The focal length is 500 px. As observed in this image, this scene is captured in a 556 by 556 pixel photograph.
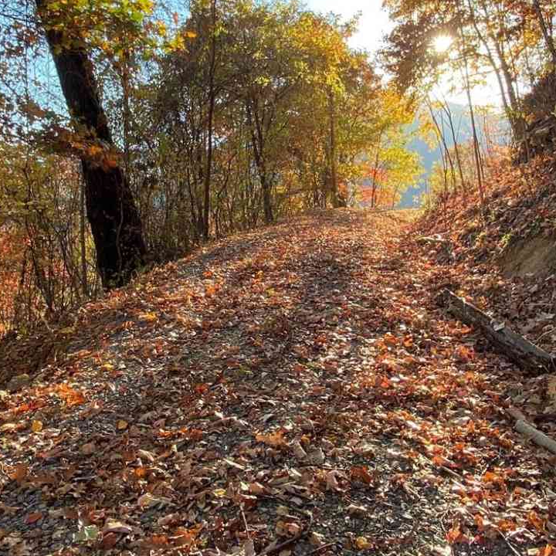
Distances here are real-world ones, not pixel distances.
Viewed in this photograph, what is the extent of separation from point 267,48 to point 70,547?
1072 cm

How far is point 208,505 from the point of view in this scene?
8.40ft

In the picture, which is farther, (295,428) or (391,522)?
(295,428)

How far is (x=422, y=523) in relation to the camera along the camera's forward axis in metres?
2.47

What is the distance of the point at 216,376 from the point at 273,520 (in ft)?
4.74

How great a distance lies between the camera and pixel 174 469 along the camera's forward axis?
9.24ft

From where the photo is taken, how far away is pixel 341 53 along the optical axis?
43.3 feet

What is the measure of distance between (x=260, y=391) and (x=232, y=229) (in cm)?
1004

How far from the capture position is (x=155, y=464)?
9.39 ft

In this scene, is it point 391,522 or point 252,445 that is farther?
point 252,445

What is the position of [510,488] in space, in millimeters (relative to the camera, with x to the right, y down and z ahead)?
(1199, 1048, 2722)

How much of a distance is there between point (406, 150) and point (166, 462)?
2106cm

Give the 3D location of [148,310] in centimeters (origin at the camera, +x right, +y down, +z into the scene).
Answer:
(-131, 28, 520)

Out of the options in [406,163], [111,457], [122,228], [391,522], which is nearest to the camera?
[391,522]

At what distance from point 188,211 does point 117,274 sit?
12.3 ft

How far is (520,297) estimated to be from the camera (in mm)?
4739

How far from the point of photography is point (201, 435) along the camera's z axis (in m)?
3.11

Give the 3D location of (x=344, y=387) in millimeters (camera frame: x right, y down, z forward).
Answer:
(465, 717, 3592)

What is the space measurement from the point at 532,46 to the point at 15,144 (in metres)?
8.33

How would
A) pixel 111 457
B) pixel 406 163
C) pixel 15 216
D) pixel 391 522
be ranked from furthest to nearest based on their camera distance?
pixel 406 163, pixel 15 216, pixel 111 457, pixel 391 522

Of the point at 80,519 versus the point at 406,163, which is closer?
the point at 80,519

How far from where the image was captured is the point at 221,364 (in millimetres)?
3972

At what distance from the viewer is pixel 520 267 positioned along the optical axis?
5.23 meters
